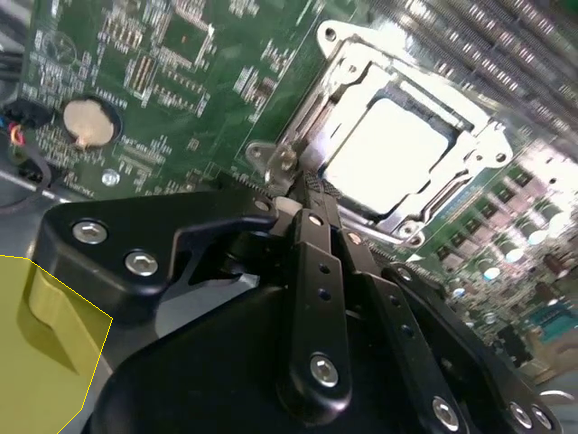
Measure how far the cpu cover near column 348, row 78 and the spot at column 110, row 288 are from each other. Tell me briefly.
I'd say 11 centimeters.

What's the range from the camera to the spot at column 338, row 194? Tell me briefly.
Close to 16 centimeters.

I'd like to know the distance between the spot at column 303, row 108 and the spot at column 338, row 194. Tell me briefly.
I get 4 centimeters.

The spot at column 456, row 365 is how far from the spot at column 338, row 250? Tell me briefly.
It's about 5 centimeters.

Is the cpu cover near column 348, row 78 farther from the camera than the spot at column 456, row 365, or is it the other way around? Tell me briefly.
The cpu cover near column 348, row 78, I'd say.

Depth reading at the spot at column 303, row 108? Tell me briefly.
Looks like 14 centimeters.

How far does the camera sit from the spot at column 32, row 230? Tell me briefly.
The spot at column 32, row 230 sits about 15 centimeters away.

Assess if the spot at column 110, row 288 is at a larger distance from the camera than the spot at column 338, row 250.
no

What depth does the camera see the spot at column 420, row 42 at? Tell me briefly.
Its depth is about 13 centimeters.

